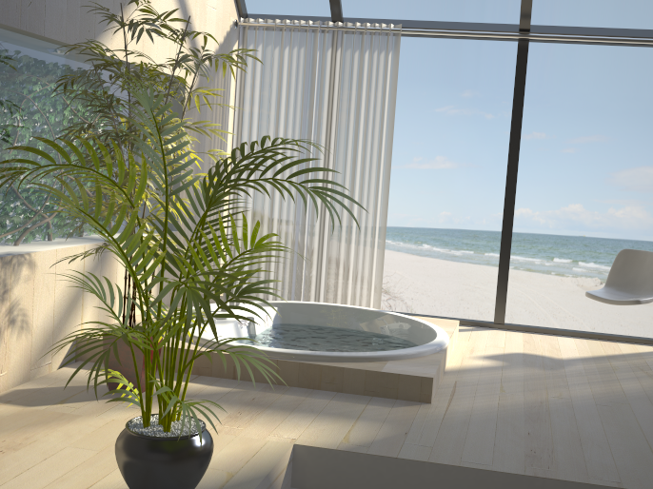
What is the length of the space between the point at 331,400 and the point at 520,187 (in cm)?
1268

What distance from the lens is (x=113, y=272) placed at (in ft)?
15.3

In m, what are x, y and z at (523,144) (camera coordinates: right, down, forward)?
(3.73, -1.90, 15.81)

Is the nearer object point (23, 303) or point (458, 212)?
point (23, 303)

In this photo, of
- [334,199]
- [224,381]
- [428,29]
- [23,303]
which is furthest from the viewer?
[428,29]

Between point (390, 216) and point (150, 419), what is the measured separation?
13587mm

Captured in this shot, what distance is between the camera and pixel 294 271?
621 centimetres

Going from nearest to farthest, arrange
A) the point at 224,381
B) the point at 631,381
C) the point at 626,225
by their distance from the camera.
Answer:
the point at 224,381 < the point at 631,381 < the point at 626,225

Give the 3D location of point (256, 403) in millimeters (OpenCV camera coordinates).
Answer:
(-309, 708, 3765)

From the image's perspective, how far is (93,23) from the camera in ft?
13.9

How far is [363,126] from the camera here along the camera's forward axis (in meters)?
6.04

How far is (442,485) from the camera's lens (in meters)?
3.13

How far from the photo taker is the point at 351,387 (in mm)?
4023

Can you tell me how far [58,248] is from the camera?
161 inches

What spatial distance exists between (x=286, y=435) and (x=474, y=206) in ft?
43.1

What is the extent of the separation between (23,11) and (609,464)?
3.05 meters

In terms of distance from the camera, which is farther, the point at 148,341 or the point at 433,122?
the point at 433,122

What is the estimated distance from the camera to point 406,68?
15.9 m

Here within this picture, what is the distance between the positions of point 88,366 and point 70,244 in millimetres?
620

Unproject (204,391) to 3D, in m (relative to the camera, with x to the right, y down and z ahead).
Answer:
(-0.56, 0.68, 3.91)

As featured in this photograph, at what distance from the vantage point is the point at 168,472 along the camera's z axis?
8.26 ft

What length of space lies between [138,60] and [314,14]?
11299 mm
